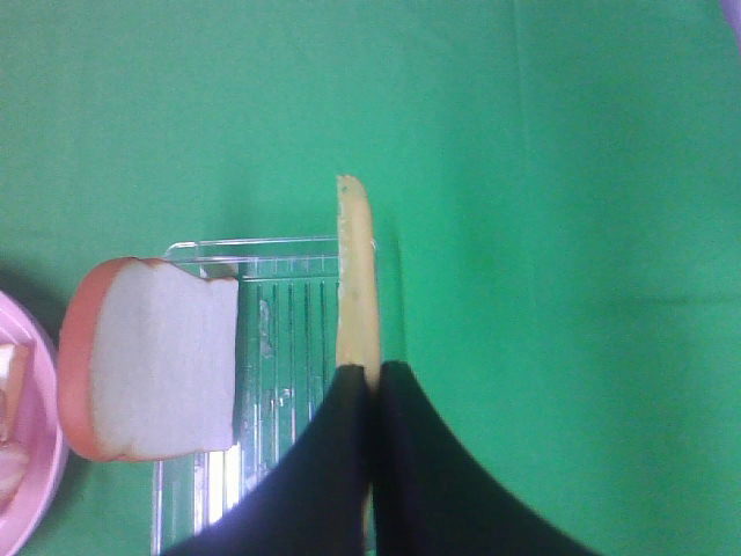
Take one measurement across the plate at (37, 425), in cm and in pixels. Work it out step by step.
True size ≈ 12.5 cm
Opposite edges: (33, 320), (33, 531)
Apparent size = 531 − 320 = 211 px
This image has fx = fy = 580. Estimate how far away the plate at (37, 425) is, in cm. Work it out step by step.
Distance from the camera = focal length × true size ÷ apparent size = 580 × 12.5 ÷ 211 = 34.4 cm
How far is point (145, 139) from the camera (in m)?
0.421
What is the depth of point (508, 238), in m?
0.404
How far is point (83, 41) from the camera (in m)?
0.436
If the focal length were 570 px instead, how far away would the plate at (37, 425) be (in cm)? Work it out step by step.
Distance from the camera = focal length × true size ÷ apparent size = 570 × 12.5 ÷ 211 = 33.8 cm
